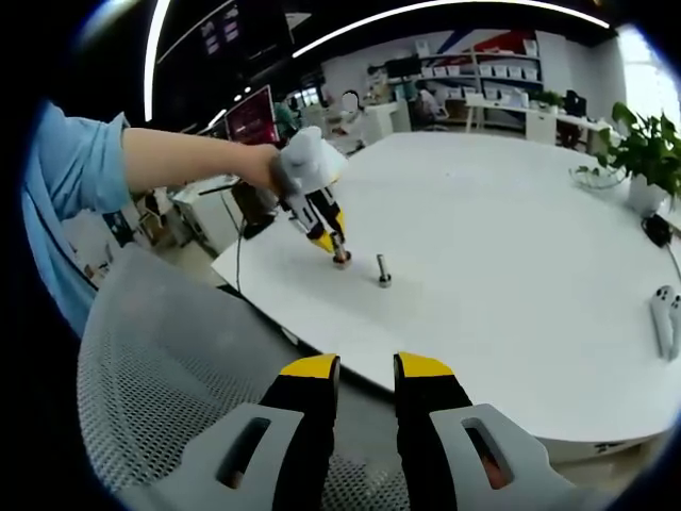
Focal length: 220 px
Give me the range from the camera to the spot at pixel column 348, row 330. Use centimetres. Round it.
about 31 centimetres
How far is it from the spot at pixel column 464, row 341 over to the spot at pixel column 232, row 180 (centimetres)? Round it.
about 75 centimetres
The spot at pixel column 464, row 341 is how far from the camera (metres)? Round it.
about 0.25 metres
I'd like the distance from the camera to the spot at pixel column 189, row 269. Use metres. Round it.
about 2.52 metres
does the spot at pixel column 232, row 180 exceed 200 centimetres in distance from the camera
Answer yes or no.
no
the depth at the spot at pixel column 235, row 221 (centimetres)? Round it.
about 216 centimetres
